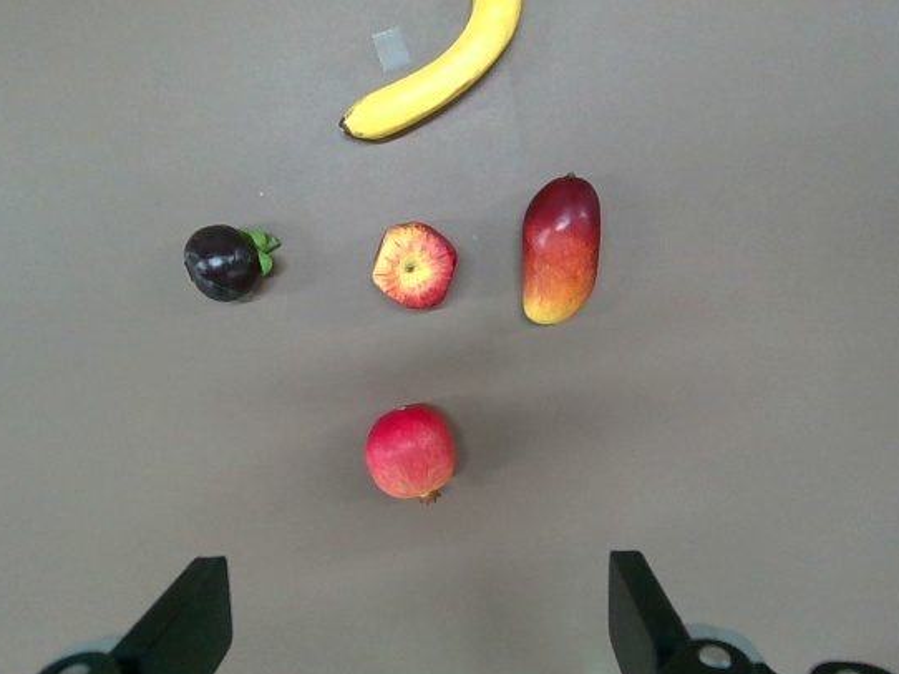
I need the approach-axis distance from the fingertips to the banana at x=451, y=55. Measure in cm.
Something like 36.0cm.
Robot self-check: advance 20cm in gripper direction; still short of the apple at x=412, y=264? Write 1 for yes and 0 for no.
1
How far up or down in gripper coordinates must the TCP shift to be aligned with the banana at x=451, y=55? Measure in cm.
You'd move 24.2cm up.
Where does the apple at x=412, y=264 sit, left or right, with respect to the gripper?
Left, no doubt.
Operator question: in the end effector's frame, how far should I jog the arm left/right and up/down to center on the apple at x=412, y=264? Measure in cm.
You'd move 3.1cm left and 7.9cm up.
